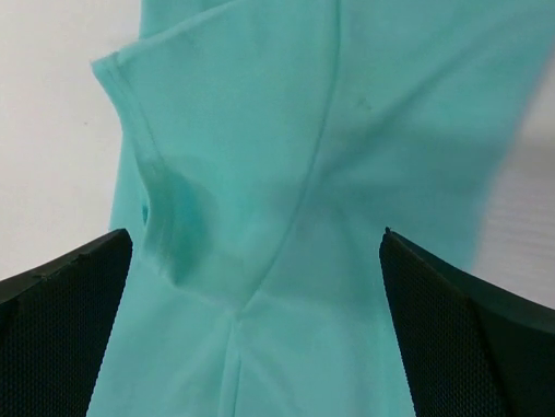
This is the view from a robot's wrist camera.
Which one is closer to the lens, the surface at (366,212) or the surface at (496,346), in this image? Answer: The surface at (496,346).
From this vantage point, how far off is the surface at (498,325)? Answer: Maybe 7.5 cm.
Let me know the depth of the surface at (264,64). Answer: It's 22.1 cm away.
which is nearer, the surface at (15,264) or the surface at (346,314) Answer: The surface at (346,314).
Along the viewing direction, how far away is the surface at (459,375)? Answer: Roughly 9.0 cm.
